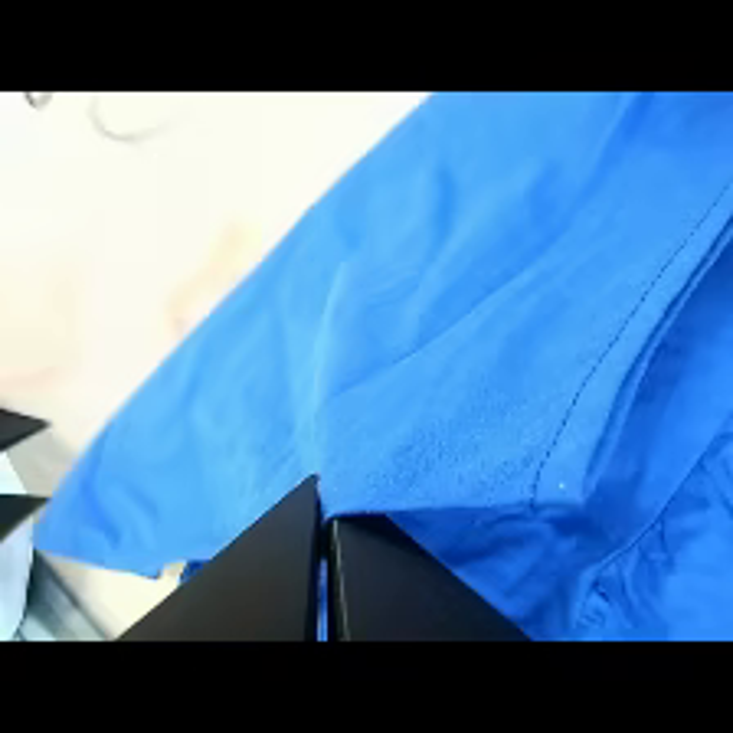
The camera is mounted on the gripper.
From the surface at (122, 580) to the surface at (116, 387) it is 5 in.
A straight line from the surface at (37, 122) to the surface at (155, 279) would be 8 in long.
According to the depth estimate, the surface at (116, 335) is 19 in from the camera.
